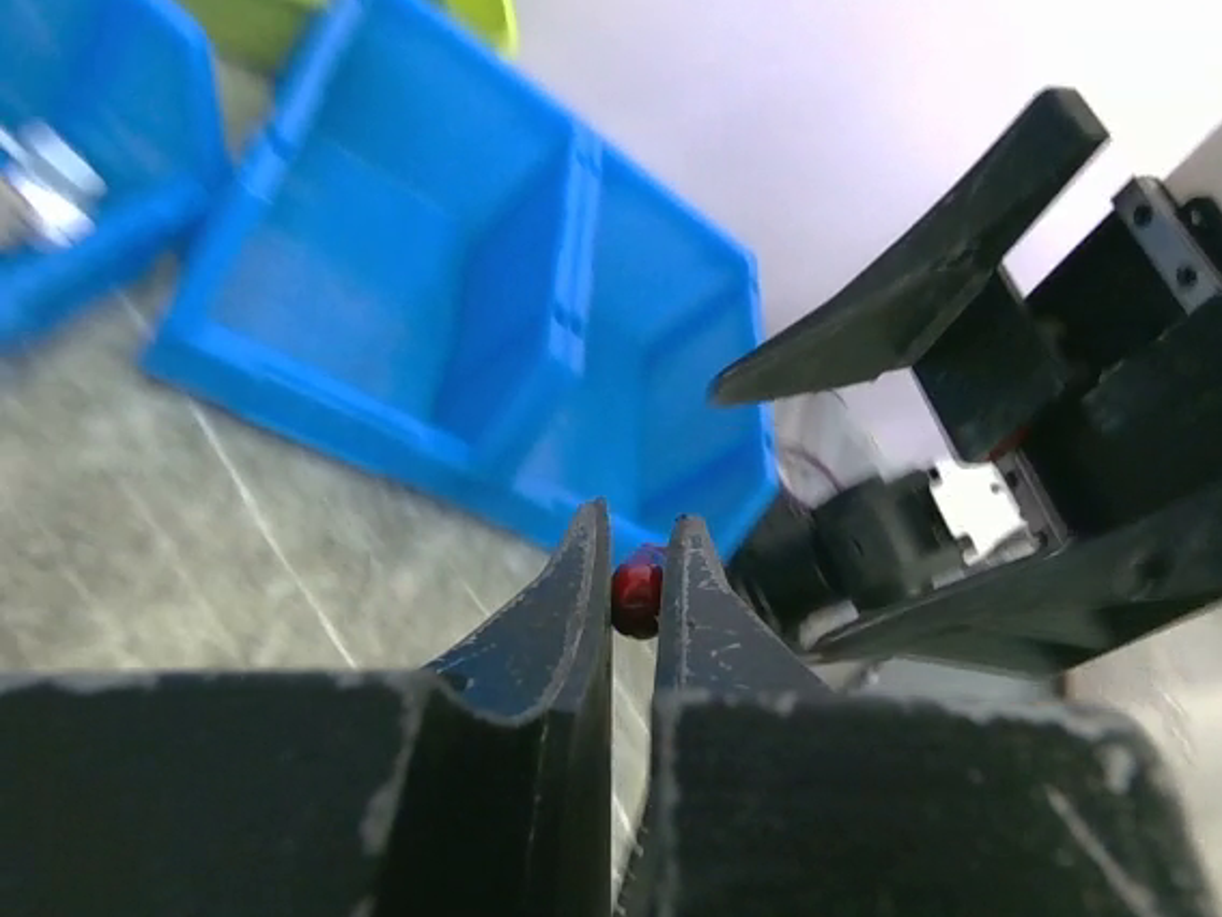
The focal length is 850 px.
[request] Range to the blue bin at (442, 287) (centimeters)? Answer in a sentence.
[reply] It's 52.2 cm away.
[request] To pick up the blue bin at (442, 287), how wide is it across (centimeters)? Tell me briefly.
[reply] The blue bin at (442, 287): about 30.1 cm.
